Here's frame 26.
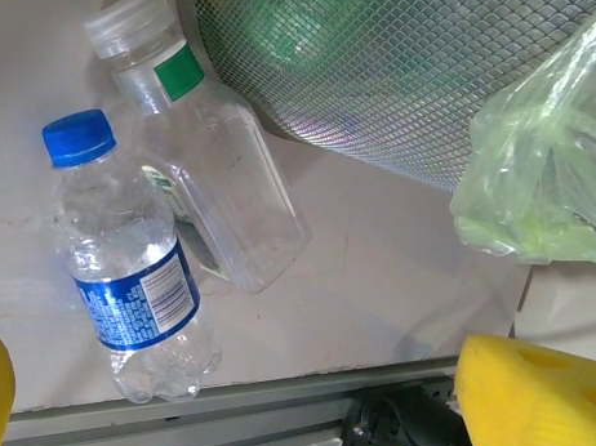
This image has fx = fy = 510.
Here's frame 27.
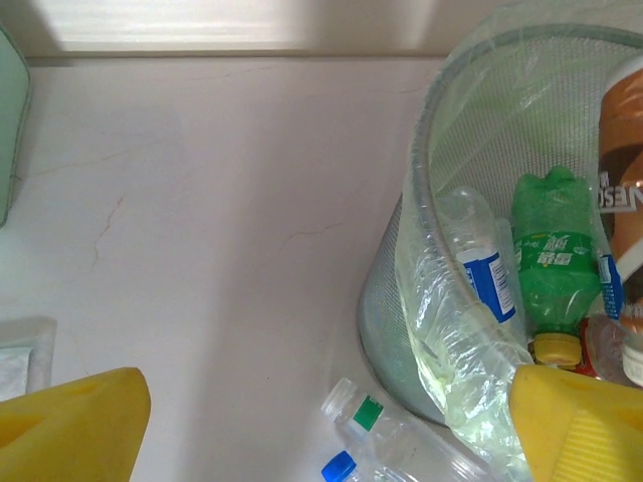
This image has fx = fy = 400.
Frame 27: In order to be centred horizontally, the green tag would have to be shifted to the left.
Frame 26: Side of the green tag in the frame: left.
